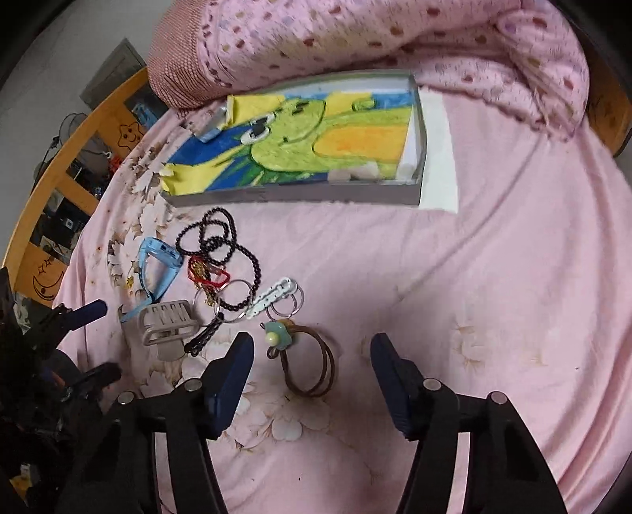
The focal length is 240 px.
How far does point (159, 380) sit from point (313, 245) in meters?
0.221

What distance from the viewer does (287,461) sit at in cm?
14.9

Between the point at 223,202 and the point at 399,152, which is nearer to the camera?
the point at 399,152

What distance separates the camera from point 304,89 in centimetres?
32.5

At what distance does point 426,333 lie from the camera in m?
0.157

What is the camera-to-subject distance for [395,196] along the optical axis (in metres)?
0.198

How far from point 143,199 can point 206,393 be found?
0.460 metres

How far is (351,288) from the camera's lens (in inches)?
7.65

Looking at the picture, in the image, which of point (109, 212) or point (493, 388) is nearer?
point (493, 388)

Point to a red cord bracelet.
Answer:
(207,273)

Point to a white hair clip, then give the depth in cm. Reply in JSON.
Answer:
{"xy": [272, 297], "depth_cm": 21.2}

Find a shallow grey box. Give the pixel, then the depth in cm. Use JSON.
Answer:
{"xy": [300, 196], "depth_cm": 23.3}

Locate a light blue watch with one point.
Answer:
(158, 265)

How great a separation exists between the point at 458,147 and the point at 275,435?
337mm

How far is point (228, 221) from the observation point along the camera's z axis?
0.270m

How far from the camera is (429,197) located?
0.203 meters

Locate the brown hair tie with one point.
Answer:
(310, 370)

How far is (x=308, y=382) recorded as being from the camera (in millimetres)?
171

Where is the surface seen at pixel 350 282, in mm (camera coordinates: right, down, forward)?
(32, 6, 197)

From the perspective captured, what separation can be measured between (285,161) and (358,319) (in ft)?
0.700

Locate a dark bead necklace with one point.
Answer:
(221,245)

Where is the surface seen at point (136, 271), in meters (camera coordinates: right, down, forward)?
(-0.246, -0.006, 0.277)

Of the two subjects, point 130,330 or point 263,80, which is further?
point 263,80
